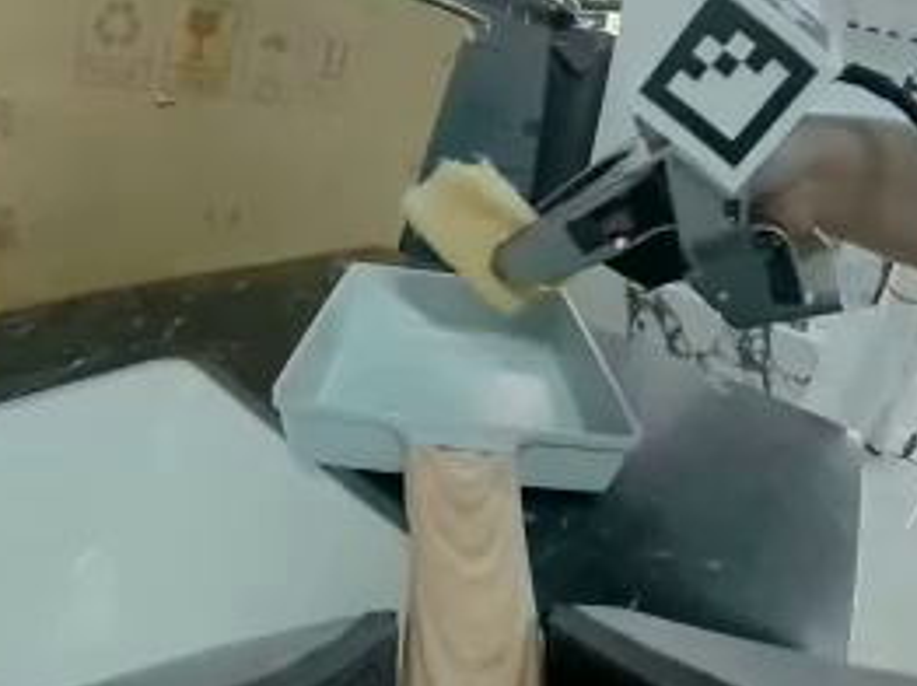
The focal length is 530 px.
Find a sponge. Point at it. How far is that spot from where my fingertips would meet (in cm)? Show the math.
Where the fingertips would meet: pixel (495, 599), depth: about 11.0 cm
Sponge: pixel (467, 208), depth: about 29.5 cm
Ahead = object depth - fingertip depth = 29.5 - 11.0 = 18.5 cm
Right of the fingertips: about -0.3 cm
Down from the fingertips: about -13.8 cm
Straight-line distance = sqrt(ahead^2 + right^2 + down^2) = sqrt(18.5^2 + (-0.3)^2 + (-13.8)^2) = 23.1 cm
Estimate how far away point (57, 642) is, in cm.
14.1
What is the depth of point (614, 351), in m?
0.410
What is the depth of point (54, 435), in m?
0.239
